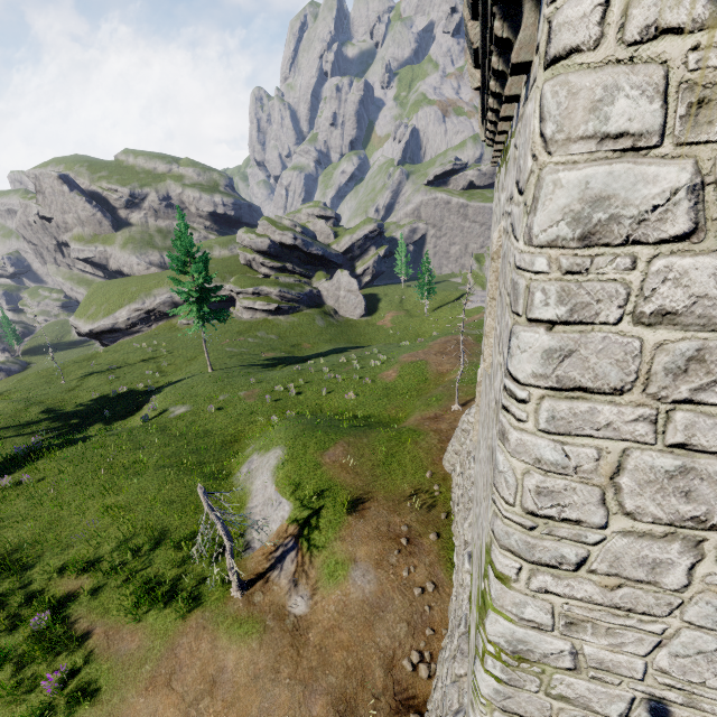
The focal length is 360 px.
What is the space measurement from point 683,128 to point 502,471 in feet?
10.5

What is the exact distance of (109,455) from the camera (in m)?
21.3

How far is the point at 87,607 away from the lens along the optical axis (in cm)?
1303

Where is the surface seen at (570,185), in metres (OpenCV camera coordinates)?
(1.57, -1.28, 2.66)

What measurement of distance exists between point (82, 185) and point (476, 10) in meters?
91.7

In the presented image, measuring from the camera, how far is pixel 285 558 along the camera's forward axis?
13.0 metres

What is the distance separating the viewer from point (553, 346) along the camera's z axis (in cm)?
308

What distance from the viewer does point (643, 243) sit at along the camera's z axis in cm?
261

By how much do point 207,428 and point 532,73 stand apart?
83.0 feet

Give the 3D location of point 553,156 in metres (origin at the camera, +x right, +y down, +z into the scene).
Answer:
(1.46, -1.51, 2.67)

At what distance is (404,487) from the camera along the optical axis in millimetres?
15047

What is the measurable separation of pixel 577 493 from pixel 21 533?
74.0ft

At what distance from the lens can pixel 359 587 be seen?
451 inches

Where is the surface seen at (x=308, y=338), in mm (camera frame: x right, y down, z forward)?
(-7370, -2898, 53000)

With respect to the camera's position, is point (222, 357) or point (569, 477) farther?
point (222, 357)

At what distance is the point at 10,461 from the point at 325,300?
50.3m

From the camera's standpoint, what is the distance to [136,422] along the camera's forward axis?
1147 inches

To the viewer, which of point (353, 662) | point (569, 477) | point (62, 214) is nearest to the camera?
point (569, 477)

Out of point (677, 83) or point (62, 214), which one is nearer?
point (677, 83)

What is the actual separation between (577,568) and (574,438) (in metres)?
1.59

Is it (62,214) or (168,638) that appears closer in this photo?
(168,638)

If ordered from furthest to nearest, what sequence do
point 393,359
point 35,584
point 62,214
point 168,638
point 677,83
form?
point 62,214
point 393,359
point 35,584
point 168,638
point 677,83

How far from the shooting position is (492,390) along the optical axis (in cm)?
550
